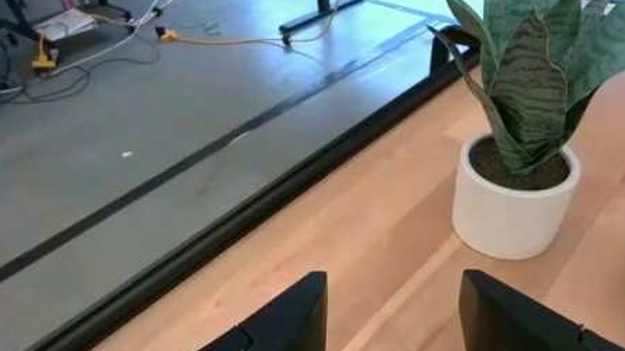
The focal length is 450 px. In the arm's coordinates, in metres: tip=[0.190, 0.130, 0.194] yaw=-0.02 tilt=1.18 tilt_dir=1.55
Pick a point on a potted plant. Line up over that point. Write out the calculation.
Potted plant: pixel (521, 161)
Going straight down, the gripper lands: below the picture
Gap right in the picture ≈ 0.115 m
Gap up in the picture ≈ 0.212 m
Picture right, in the arm's axes = (cos(yaw), sin(yaw)) = (cos(-0.02), sin(-0.02)) = (1.000, -0.020)
Picture up, in the arm's axes = (-sin(yaw), cos(yaw)) = (0.020, 1.000)
Move = gap right × picture right + gap up × picture up = 0.115 × (1.000, -0.020) + 0.212 × (0.020, 1.000) = (0.119, 0.210) m
Goal = tip + move = (0.190, 0.130) + (0.119, 0.210) = (0.309, 0.340) m
Distance to move = √(0.119² + 0.210²) = 0.241 m
Lined up to begin with (within 0.02 m)? 0.241 ≥ 0.02, so no
